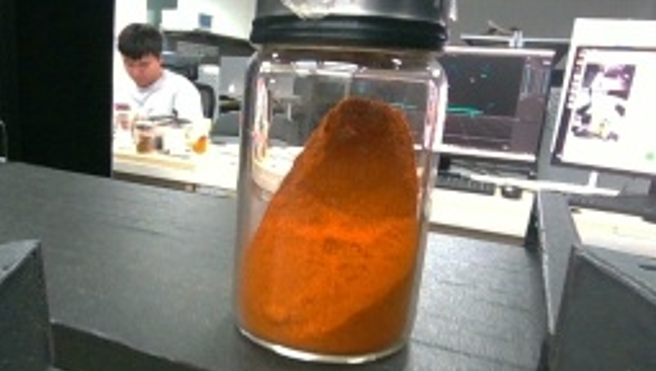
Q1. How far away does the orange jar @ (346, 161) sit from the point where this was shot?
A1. 142 millimetres

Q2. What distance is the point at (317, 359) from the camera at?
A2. 145 millimetres

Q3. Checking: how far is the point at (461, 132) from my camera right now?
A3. 1829 millimetres

